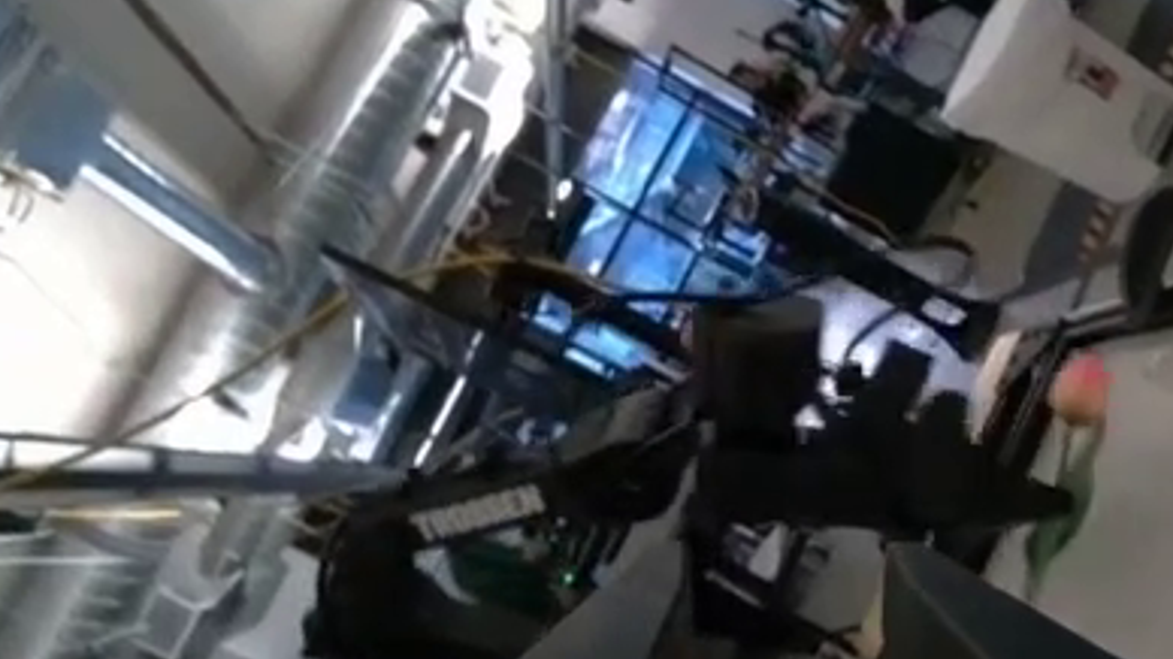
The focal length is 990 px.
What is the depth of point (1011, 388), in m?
0.77
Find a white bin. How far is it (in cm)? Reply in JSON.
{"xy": [1050, 92], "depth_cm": 286.5}
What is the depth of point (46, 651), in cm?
411.3
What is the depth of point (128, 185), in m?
3.19
